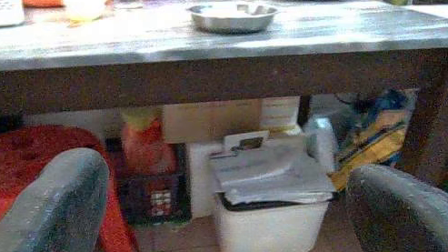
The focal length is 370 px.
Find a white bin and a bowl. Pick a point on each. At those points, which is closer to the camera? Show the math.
White bin: pixel (274, 232), depth ≈ 105.5 cm
Bowl: pixel (228, 18), depth ≈ 56.2 cm
Depths: 56.2 < 105.5
Closer to the camera: bowl
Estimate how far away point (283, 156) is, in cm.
109.2
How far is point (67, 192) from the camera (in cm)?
7.4
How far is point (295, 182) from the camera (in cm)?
101.6
